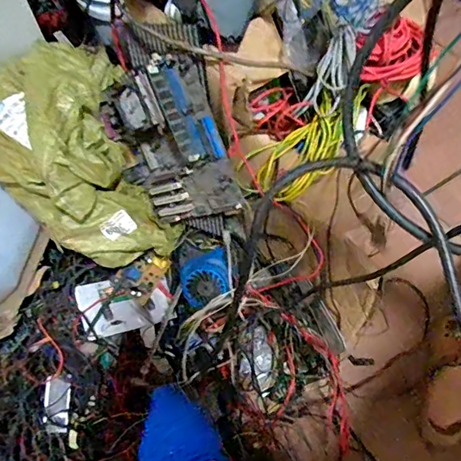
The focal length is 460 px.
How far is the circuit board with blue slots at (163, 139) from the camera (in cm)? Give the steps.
Edges: (151, 58), (202, 219)
True span ≈ 27.2 cm
Span in pixels = sqrt((202 - 151)^2 + (219 - 58)^2) = 169 px
Distance = focal length * true span / span in pixels = 460 * 27.2 / 169 = 74.0 cm
